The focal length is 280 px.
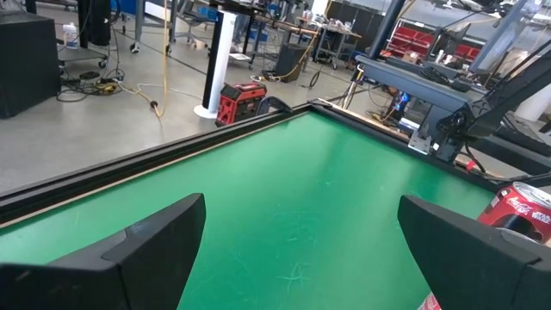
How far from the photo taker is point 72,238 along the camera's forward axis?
0.854 ft

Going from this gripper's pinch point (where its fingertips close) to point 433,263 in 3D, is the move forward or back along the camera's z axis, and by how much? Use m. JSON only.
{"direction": "back", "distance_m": 0.022}

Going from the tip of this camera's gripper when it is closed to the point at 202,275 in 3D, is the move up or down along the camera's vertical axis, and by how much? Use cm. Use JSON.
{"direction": "down", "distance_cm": 9.2}

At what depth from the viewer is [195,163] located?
0.42 m

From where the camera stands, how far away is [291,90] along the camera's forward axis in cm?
371.4

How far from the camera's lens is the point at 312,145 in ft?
1.93

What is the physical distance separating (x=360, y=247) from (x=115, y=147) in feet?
6.02

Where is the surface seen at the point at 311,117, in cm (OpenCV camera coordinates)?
(8.9, -10.7, 74.5)

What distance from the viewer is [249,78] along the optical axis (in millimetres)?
3718

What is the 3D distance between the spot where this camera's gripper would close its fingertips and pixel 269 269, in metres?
0.20

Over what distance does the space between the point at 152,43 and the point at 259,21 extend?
1.65 meters

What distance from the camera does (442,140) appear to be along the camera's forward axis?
0.67 metres

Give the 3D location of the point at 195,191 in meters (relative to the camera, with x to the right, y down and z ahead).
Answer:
(-0.107, 0.044, 0.364)

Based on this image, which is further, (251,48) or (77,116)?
(251,48)

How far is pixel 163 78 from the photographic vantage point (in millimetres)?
3071

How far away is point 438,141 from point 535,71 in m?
0.22

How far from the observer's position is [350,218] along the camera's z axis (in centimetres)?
40.4

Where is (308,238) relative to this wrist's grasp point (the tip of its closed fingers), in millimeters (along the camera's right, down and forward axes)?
(28, 81, 233)

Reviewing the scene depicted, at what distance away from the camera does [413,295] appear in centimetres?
30.8

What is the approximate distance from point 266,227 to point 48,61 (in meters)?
2.50

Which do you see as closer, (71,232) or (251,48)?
(71,232)

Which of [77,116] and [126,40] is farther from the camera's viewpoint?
[126,40]

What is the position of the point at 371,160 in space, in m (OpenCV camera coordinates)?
(0.203, 0.006, 0.606)

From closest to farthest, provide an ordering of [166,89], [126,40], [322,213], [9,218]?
[9,218] < [322,213] < [166,89] < [126,40]

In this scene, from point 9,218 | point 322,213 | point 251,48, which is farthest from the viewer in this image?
point 251,48

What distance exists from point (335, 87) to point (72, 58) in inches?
137.61

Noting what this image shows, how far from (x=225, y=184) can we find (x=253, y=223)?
8.1 centimetres
